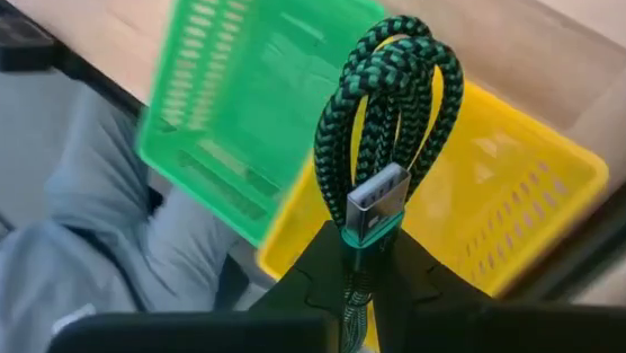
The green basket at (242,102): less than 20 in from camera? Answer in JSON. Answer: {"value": true}
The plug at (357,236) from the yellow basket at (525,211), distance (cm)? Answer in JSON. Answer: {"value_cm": 14.5}
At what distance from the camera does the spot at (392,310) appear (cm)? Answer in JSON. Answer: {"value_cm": 7.4}
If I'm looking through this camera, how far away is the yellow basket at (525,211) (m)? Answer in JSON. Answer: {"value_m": 0.184}
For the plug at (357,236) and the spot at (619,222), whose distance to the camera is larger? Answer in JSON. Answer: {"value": "spot at (619,222)"}
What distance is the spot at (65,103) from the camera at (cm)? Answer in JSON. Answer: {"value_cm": 159.3}
